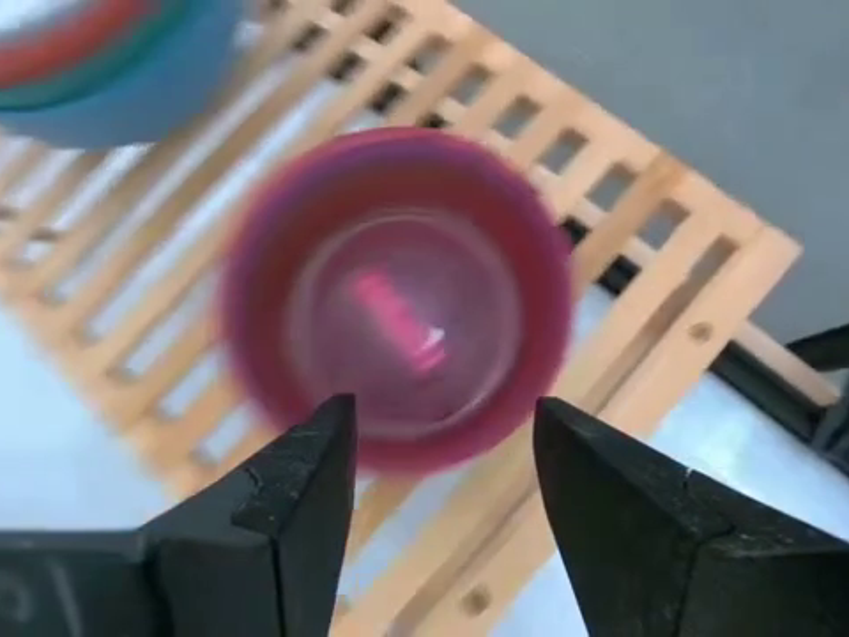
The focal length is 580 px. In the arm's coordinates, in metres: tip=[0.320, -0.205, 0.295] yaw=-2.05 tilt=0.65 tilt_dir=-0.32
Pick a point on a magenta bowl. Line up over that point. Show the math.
Magenta bowl: at (397, 303)
Going straight down, the gripper lands at: (454, 445)
Gap right in the image: about -0.018 m
Gap up in the image: about 0.047 m
Image right, in the arm's axes = (cos(yaw), sin(yaw)) = (cos(-2.05), sin(-2.05)) = (-0.461, -0.887)
Image up, in the arm's axes = (-sin(yaw), cos(yaw)) = (0.887, -0.461)
Move = gap right * image right + gap up * image up = -0.018 * (-0.461, -0.887) + 0.047 * (0.887, -0.461) = (0.050, -0.006) m
New position = tip + move = (0.320, -0.205) + (0.050, -0.006) = (0.370, -0.211) m
Distance to move = sqrt(0.050^2 + (-0.006)^2) = 0.050 m
Lined up to begin with (within 0.02 m)? 0.050 >= 0.02, so no
